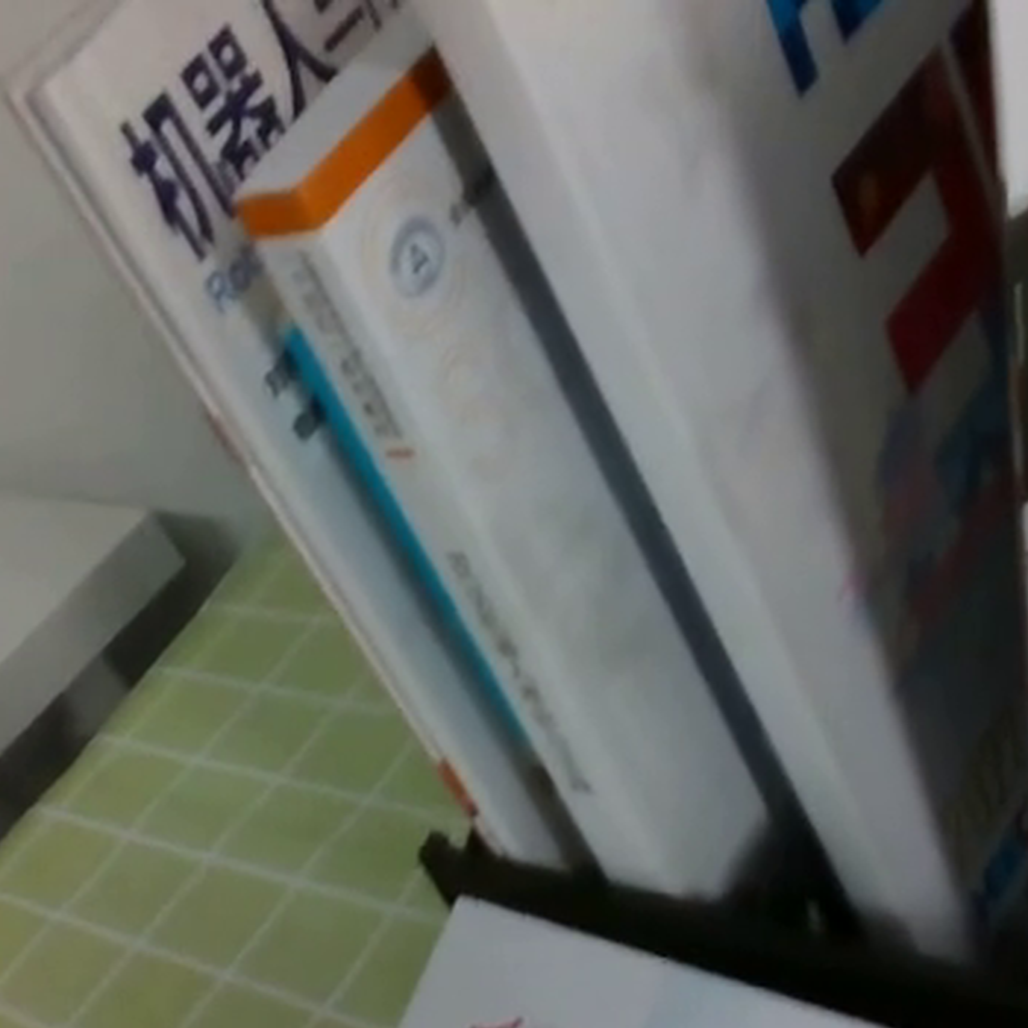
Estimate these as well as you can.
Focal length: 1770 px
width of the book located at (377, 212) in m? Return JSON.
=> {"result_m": 0.039}
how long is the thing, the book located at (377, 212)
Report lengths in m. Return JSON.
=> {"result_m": 0.175}
